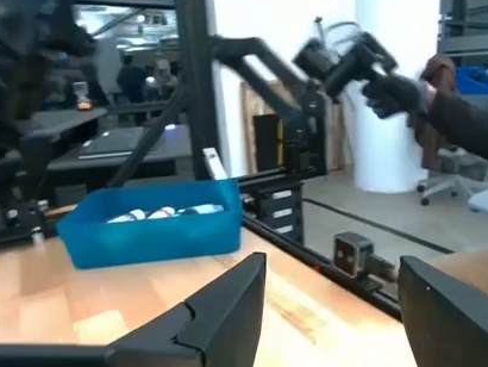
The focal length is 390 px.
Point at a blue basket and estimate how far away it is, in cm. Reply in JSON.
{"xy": [104, 243], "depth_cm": 53.5}
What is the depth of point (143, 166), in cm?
91.0
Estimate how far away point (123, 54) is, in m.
3.265
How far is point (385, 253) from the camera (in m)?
2.427
